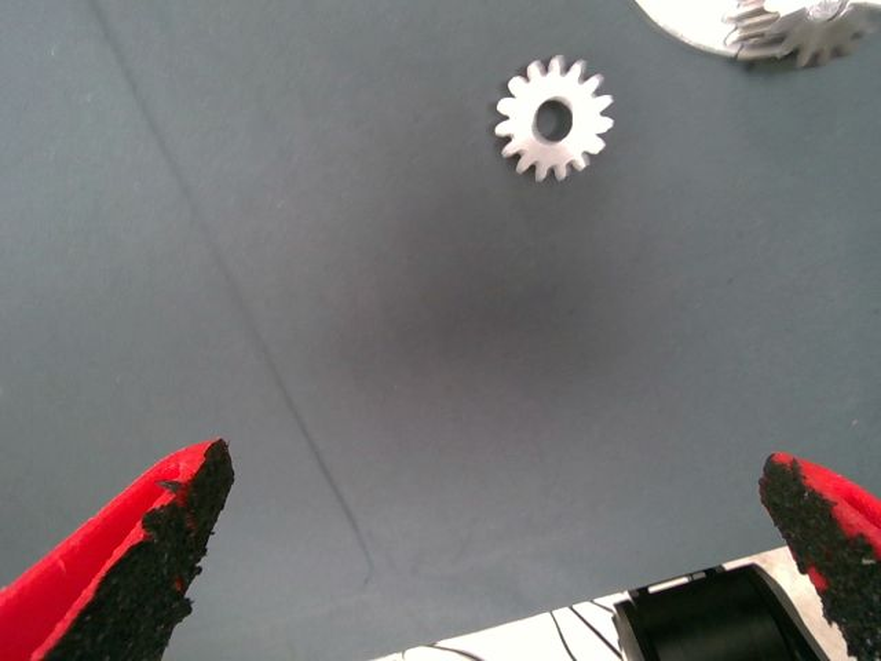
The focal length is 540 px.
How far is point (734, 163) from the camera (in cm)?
23.8
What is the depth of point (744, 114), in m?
0.230
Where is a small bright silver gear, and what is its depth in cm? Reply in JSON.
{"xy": [552, 83], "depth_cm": 19.5}
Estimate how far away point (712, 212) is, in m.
0.246
